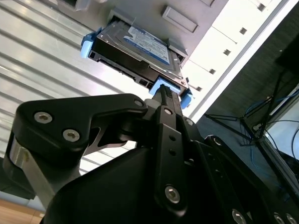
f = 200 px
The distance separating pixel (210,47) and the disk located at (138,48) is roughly 17.1 cm.
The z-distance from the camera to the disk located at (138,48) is 20.7 cm.
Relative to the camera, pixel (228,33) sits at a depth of 31.5 cm.
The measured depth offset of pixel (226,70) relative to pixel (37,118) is 27.7 cm.
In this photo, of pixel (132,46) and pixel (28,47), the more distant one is pixel (28,47).
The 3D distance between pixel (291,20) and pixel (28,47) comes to 125.2 cm.
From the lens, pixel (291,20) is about 103.3 cm away.
